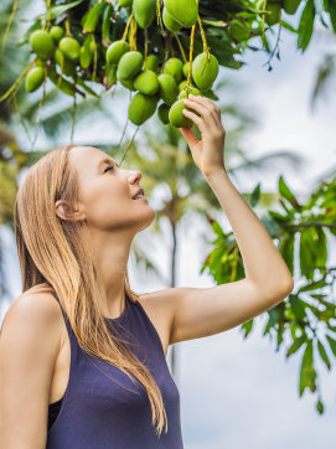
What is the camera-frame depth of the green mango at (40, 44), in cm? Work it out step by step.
Opposite edges: (42, 29), (42, 60)
Physical size across the line of sight ~ 6.5 cm
Size in the image = 60 - 29 = 31 px
Focal length ~ 840 px
Depth = focal length * physical size / size in the image = 840 * 6.5 / 31 = 176.1 cm
